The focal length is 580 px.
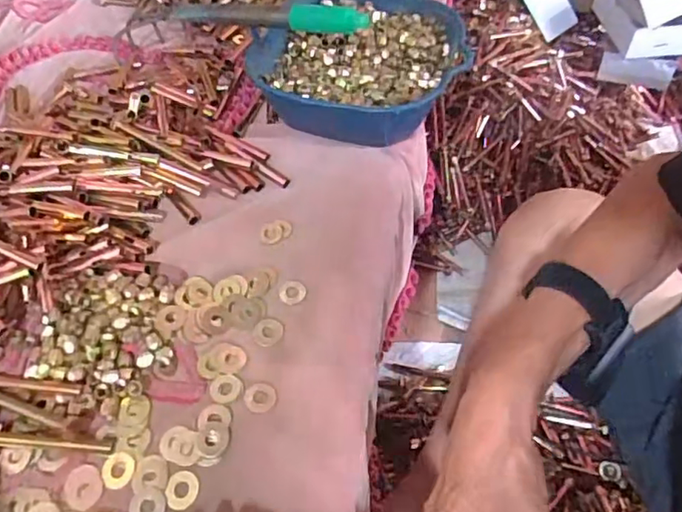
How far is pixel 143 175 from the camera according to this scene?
1.844 ft

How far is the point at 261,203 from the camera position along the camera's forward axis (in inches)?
22.80

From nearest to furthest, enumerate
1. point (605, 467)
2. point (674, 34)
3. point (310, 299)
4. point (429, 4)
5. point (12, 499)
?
point (12, 499)
point (310, 299)
point (429, 4)
point (605, 467)
point (674, 34)

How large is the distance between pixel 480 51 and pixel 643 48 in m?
0.31

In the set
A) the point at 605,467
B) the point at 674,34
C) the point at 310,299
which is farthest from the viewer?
the point at 674,34

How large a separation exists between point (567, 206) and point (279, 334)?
1.023ft

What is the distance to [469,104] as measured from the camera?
1.07 m

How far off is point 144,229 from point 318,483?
0.28 meters

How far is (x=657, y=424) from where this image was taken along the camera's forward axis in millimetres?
532

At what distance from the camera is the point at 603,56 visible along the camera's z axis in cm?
115.3

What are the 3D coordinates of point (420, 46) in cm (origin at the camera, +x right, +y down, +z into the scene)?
(9.2, -24.3, 64.8)

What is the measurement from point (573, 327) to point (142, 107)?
18.54 inches

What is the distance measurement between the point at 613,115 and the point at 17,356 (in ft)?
4.01

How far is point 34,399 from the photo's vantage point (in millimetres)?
459

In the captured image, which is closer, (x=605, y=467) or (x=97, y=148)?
(x=97, y=148)

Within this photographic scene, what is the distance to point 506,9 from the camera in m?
1.11

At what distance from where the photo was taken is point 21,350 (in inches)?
19.26

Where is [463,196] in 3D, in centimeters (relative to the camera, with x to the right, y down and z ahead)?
(23.0, -11.6, 109.7)

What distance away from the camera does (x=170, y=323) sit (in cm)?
49.4

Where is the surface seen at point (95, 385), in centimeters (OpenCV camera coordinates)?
(-19.3, 10.0, 46.4)

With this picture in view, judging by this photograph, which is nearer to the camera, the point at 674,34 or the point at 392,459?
the point at 392,459

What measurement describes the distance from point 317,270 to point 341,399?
0.402 feet

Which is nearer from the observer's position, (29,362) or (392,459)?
(29,362)
